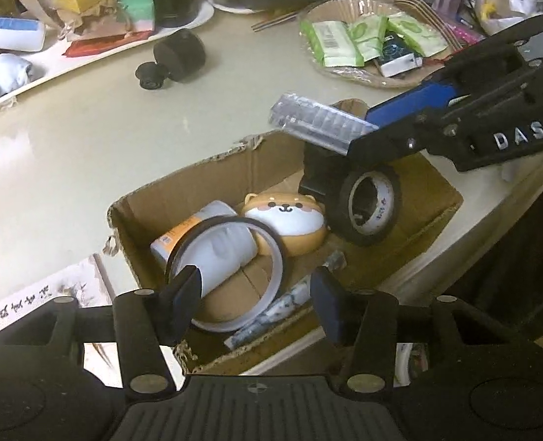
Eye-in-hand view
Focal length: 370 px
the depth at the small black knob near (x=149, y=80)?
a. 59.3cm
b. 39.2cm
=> b
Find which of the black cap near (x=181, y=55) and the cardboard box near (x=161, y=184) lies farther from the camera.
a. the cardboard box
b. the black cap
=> b
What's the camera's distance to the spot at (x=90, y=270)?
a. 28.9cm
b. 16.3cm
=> a
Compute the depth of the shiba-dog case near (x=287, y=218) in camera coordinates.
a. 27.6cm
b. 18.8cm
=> a
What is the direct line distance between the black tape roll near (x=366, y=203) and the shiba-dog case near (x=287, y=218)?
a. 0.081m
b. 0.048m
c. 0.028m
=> a
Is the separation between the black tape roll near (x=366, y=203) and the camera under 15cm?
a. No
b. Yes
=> a
